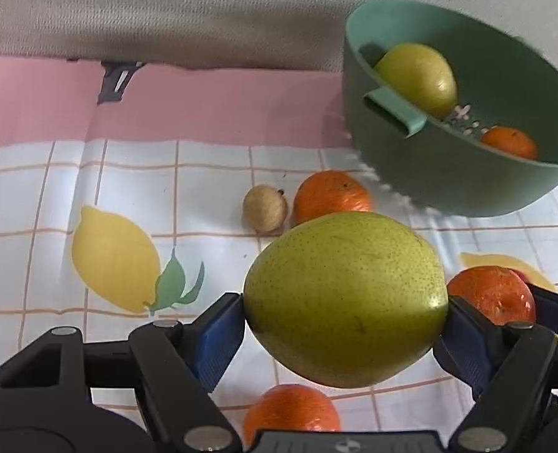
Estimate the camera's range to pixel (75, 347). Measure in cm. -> about 9.0 cm
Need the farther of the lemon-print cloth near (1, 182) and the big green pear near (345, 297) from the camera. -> the lemon-print cloth
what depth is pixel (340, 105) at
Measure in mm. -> about 355 mm
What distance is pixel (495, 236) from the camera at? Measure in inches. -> about 11.8 in
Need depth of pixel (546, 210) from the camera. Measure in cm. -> about 32.4 cm
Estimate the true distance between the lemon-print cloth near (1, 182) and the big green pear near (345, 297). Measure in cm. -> about 25.0 cm
